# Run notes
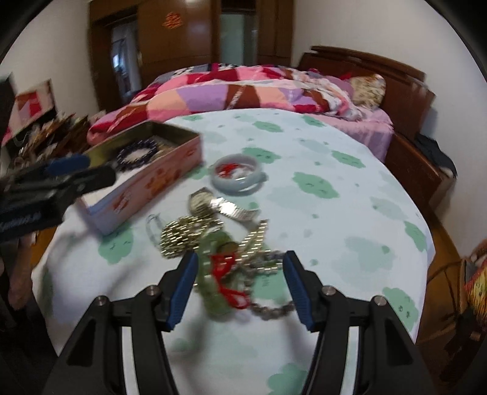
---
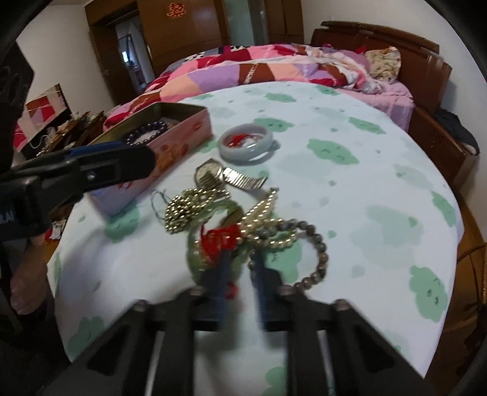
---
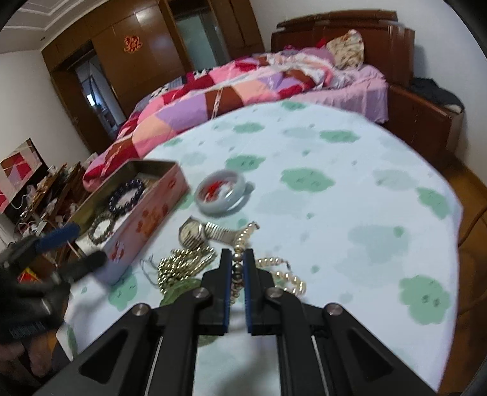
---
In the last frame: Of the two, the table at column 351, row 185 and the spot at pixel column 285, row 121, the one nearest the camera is the table at column 351, row 185.
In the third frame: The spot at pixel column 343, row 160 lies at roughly 24.8 cm from the camera.
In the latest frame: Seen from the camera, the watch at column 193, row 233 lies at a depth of 21.4 cm.
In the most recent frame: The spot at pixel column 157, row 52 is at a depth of 223.1 cm.
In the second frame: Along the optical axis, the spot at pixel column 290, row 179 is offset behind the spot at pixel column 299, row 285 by 7.4 cm.
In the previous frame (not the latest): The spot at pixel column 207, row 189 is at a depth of 19.2 cm.
